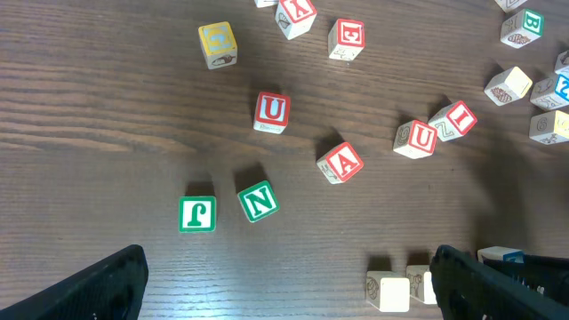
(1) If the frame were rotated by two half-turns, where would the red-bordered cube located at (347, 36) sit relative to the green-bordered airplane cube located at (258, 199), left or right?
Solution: Right
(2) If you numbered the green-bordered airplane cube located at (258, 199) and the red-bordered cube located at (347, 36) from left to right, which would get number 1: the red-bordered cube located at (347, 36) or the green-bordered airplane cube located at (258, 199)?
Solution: The green-bordered airplane cube
